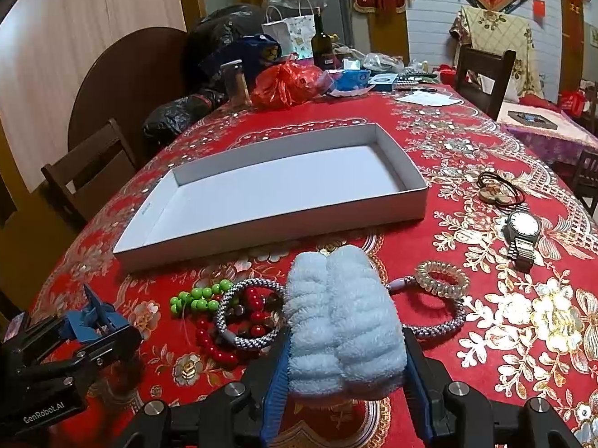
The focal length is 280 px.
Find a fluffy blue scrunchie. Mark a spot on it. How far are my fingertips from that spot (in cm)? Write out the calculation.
Where the fingertips would meet: pixel (342, 342), depth ≈ 12.9 cm
Fluffy blue scrunchie: pixel (345, 328), depth ≈ 10.3 cm
Ahead = object depth - fingertip depth = 10.3 - 12.9 = -2.6 cm
Right of the fingertips ≈ 0.1 cm
Down from the fingertips ≈ -1.3 cm
Straight-line distance = sqrt(ahead^2 + right^2 + down^2) = sqrt((-2.6)^2 + 0.1^2 + (-1.3)^2) = 2.9 cm
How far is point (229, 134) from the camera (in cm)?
57.4
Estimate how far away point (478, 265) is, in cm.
20.9
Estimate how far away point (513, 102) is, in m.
1.876
